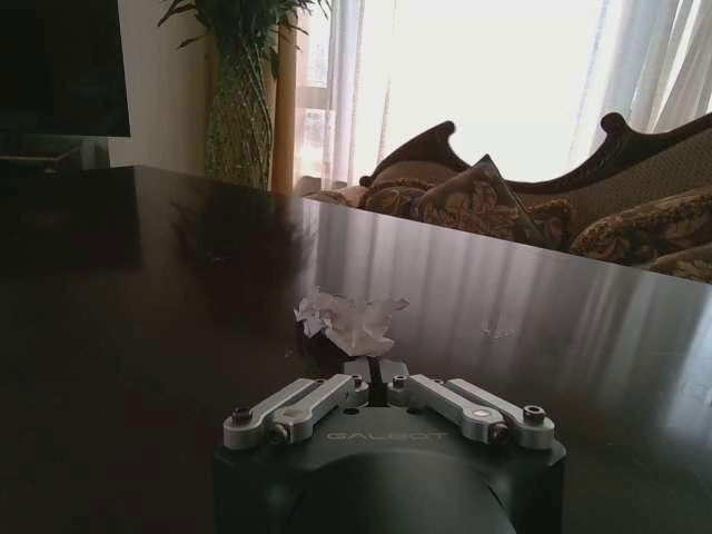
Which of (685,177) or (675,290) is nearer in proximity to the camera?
(675,290)

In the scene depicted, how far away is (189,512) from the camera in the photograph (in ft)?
0.50

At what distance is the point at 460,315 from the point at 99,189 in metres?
0.49

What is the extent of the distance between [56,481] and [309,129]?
8.740 feet

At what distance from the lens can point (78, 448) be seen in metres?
0.18

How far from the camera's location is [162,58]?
2394 millimetres

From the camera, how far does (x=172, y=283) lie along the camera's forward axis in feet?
1.02

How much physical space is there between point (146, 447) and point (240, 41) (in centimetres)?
194.3

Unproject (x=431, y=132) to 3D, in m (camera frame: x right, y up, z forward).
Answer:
(0.311, 0.535, 1.695)

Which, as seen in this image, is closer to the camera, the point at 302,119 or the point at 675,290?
the point at 675,290

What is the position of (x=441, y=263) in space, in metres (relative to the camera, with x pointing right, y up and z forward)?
(0.079, 0.006, 0.382)

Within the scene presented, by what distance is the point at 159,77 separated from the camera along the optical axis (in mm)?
2409

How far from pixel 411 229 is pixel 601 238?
1.00m

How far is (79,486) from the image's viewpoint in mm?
161

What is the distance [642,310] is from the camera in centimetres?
32.1

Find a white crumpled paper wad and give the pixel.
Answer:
[350, 319]

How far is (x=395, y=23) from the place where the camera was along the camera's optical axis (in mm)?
2186

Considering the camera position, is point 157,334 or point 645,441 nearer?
point 645,441
